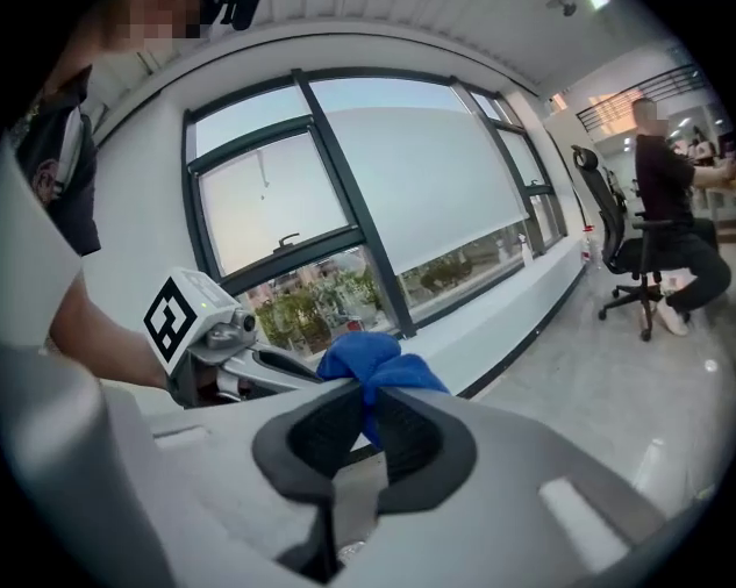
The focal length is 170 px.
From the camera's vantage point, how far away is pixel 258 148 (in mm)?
790

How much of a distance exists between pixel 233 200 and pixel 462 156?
5.596ft

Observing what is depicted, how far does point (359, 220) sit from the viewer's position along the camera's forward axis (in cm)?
89.8

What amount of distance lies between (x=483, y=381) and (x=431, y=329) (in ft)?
1.381

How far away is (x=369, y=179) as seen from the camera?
37.95 inches

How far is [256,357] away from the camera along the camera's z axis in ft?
0.466

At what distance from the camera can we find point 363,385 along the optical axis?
0.102 meters

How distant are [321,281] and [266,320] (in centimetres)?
38.8

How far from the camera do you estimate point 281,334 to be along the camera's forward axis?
3.082ft

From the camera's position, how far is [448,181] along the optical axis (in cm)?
110.3

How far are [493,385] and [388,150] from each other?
1.604 metres

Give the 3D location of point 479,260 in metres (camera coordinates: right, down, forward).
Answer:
(0.857, -0.256, 1.202)

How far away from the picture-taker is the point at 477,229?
3.889 feet

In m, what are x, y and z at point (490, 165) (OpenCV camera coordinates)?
(1.128, -1.195, 1.209)

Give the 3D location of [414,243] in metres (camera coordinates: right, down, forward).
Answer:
(0.294, -0.321, 1.066)

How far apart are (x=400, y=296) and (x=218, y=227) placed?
1.127 m

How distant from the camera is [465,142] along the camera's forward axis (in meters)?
1.137

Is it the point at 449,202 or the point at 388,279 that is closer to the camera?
the point at 388,279

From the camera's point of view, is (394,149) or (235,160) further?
(394,149)

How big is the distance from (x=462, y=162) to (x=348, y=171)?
99.7 centimetres

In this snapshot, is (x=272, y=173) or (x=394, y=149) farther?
(x=394, y=149)
